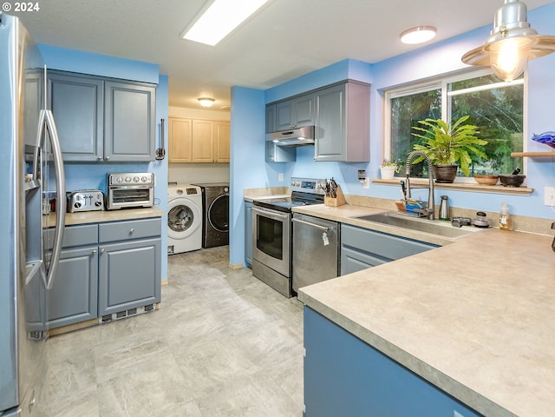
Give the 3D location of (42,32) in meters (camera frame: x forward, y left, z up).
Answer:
(2.50, 1.80, 1.34)

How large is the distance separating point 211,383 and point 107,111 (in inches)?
98.1

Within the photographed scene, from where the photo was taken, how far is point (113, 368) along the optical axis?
7.13ft

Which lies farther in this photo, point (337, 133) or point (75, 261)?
point (337, 133)

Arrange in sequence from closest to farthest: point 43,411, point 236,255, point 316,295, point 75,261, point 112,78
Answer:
point 316,295 → point 43,411 → point 75,261 → point 112,78 → point 236,255

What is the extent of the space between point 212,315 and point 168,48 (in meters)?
2.37

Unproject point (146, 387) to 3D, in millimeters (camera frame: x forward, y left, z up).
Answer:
(1987, 798, -1087)

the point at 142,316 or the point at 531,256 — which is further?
the point at 142,316

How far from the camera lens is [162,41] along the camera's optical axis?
267 cm

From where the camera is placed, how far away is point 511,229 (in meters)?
2.22

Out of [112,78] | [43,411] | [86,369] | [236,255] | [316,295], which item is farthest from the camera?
[236,255]

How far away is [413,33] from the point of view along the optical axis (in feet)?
7.85

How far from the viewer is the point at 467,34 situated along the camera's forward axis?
244 cm

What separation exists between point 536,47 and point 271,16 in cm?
157

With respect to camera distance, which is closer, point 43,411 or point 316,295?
point 316,295

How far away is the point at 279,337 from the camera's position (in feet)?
8.43

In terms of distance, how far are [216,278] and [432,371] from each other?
342 centimetres

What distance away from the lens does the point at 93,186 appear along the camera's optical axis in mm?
3225

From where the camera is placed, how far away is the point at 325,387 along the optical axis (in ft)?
3.40

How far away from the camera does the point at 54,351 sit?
2.36 metres

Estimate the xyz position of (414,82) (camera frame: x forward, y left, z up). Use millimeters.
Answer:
(2945, -1229, 1127)

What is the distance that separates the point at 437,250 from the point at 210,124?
4.80 meters

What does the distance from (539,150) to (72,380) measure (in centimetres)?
331
